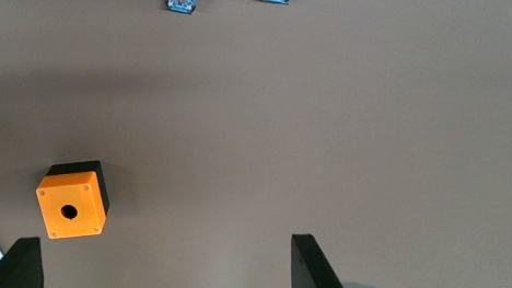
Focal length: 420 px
Query: fingertips to the orange box @ (72, 193), forward component along the tool axis only? A rough figure will do.
Result: 37 centimetres
Query: Relative to my gripper, is the orange box @ (72, 193) on the left or the right?
Result: Left
